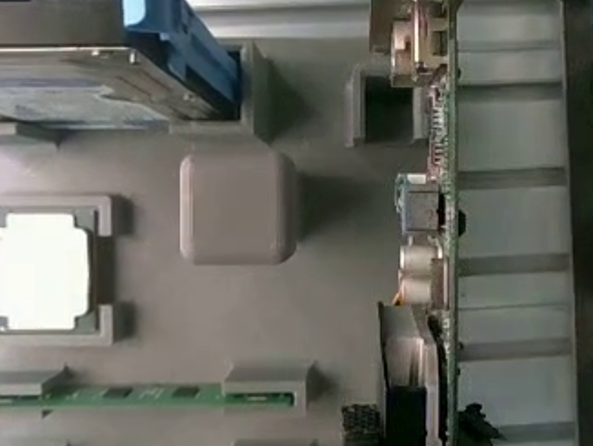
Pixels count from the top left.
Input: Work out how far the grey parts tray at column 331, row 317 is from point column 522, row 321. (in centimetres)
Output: ~8.9 cm
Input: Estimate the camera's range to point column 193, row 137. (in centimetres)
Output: ~32.0 cm
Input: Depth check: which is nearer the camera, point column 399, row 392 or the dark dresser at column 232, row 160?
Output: This image doesn't seem to have a dark dresser in it.
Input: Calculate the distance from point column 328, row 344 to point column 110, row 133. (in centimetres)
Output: ~13.5 cm
